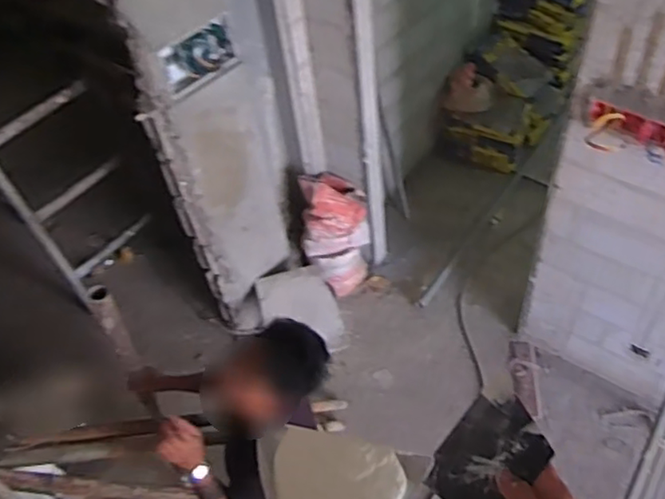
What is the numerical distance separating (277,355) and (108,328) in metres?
0.481

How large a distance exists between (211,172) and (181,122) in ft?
1.067

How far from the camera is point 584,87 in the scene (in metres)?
2.201

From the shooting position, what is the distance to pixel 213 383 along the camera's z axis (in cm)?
156.9

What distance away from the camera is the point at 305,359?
1632 millimetres

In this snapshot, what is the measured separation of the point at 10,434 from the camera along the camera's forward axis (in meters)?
0.789

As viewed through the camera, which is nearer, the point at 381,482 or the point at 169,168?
the point at 381,482

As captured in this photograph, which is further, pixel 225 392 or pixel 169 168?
pixel 169 168

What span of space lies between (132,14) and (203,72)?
16.45 inches

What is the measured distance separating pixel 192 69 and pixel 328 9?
2.100 feet

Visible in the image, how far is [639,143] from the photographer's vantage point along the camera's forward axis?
215.5 cm

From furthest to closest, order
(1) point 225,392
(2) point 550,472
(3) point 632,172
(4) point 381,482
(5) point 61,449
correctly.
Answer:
(3) point 632,172 > (5) point 61,449 > (1) point 225,392 > (2) point 550,472 > (4) point 381,482

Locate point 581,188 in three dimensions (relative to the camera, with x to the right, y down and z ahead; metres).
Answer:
(1.037, -0.256, 2.468)

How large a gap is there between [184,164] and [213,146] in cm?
18.5

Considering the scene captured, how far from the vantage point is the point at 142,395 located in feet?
6.693

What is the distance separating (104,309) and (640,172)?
6.201 feet

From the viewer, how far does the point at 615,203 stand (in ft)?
7.935

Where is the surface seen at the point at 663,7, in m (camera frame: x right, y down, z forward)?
(1.036, -0.758, 1.844)

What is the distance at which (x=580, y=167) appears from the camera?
7.855 ft

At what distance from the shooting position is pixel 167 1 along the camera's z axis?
2.358 metres

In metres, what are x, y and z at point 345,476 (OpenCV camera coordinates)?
(0.011, 0.176, 0.477)

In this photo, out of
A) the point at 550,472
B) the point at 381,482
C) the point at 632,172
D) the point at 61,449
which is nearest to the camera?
the point at 381,482

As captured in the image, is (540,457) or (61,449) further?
(61,449)
